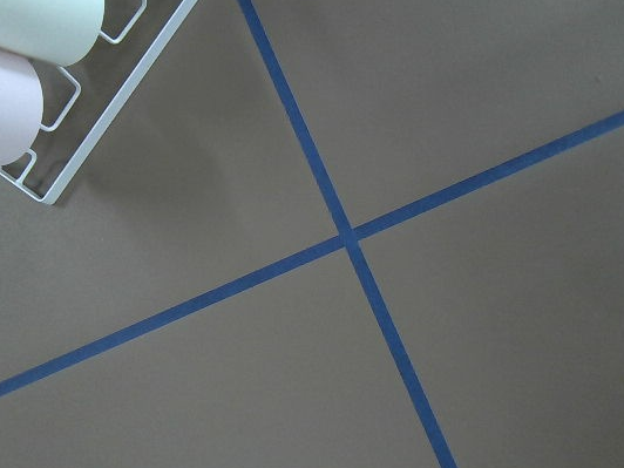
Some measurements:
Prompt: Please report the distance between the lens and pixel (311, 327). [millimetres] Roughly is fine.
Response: 393 millimetres

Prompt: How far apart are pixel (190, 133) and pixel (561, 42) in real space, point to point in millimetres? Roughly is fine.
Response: 281 millimetres

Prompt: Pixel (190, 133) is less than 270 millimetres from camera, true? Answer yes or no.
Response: no

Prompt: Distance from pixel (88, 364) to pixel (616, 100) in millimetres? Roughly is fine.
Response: 429 millimetres

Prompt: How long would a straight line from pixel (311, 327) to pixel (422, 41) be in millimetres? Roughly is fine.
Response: 227 millimetres

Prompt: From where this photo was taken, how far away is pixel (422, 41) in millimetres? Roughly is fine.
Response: 410 millimetres

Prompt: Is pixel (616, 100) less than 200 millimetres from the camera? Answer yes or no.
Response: no

